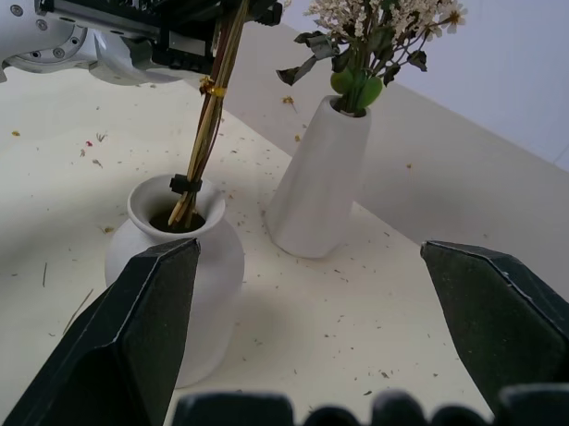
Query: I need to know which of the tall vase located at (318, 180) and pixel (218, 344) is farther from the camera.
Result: tall vase located at (318, 180)
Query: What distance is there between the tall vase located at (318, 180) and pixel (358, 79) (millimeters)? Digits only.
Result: 81
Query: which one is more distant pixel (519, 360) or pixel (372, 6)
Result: pixel (372, 6)
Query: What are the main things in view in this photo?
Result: Two white vases, dried flowers, stems, robot grippers, scattered plant debris
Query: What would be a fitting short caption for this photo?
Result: Robot arm placing stems in a vase
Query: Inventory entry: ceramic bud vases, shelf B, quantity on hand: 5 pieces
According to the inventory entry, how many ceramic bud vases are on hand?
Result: 5 pieces
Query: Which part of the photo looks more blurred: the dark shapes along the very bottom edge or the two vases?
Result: The dark bottom shapes
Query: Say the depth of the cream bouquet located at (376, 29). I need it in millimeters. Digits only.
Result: 233
